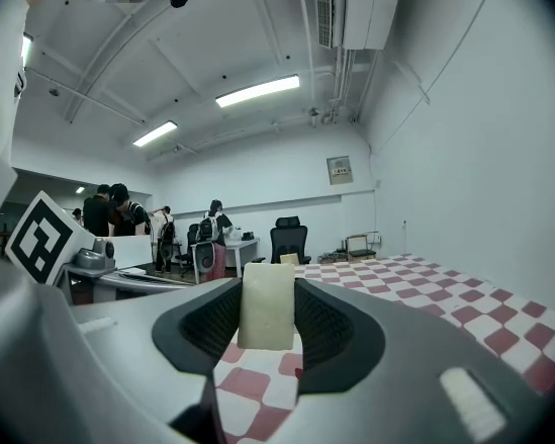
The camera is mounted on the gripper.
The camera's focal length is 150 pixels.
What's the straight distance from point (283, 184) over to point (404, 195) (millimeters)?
2114 mm
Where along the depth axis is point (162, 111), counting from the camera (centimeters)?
214.5 cm
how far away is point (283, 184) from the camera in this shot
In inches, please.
119.8 in
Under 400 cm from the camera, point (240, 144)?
Yes
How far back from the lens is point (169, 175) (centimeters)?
377.6 cm
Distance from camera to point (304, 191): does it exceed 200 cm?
Yes
